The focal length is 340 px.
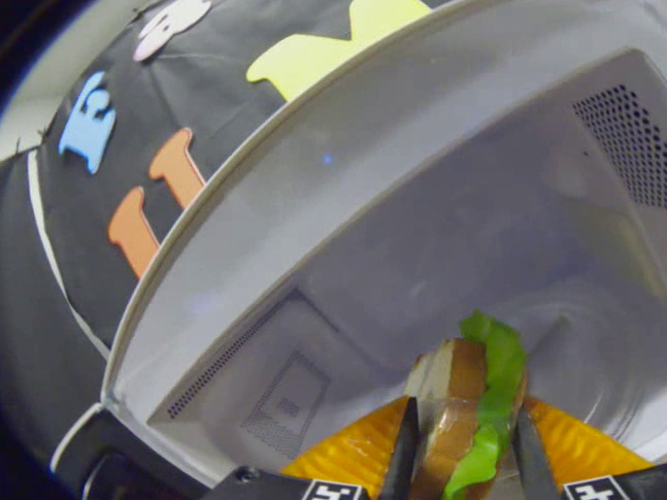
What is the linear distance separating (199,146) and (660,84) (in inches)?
25.28

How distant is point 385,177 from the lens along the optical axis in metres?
0.066

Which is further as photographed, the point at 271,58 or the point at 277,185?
the point at 271,58

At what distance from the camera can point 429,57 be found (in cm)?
5.4

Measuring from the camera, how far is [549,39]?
0.144ft

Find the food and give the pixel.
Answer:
[469, 418]

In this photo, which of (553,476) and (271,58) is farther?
(271,58)

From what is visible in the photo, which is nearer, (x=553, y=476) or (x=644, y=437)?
(x=553, y=476)

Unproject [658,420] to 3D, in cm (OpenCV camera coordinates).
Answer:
(17.1, 11.2, 9.0)

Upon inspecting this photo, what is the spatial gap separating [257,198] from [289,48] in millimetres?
590

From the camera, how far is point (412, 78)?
0.187 ft

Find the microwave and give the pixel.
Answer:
(508, 201)

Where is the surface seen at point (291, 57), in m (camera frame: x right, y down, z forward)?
(-0.114, -0.387, 0.500)

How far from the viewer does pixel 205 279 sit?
0.296 feet

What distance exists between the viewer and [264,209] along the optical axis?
3.02 inches

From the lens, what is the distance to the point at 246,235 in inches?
3.18

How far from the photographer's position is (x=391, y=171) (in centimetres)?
6.5

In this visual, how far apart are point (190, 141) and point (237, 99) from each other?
0.413 feet

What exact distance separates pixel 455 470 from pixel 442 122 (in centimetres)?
11.1
